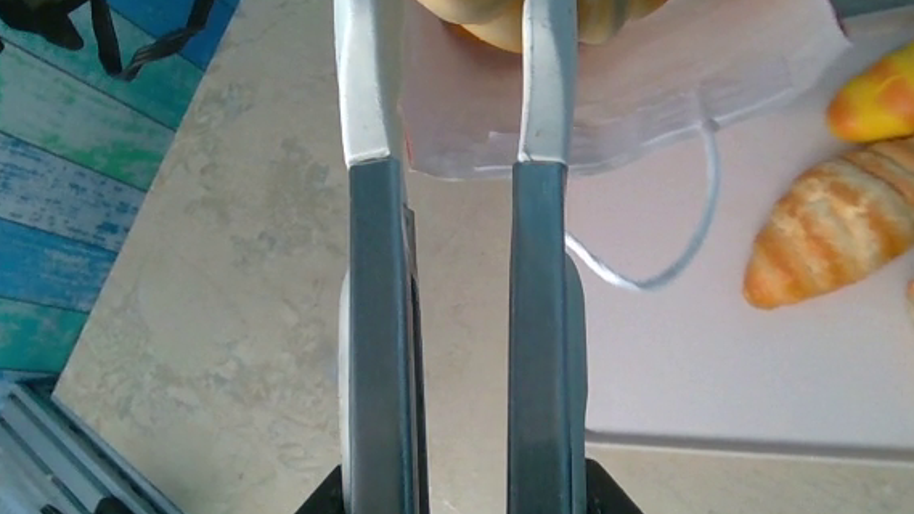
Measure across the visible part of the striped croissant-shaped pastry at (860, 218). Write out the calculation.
Physical span: about 6.4 cm
Edge pixels: (834, 159), (881, 264)
Span in the image = sqrt((881 - 834)^2 + (264 - 159)^2) = 115 px
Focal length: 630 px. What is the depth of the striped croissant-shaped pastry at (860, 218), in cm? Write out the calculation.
Depth = focal length * physical span / span in the image = 630 * 6.4 / 115 = 35.1 cm
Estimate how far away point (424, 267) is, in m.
0.50
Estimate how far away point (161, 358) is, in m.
0.61
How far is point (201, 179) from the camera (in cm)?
64.9
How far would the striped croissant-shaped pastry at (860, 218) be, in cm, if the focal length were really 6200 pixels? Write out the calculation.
Depth = focal length * physical span / span in the image = 6200 * 6.4 / 115 = 345.0 cm
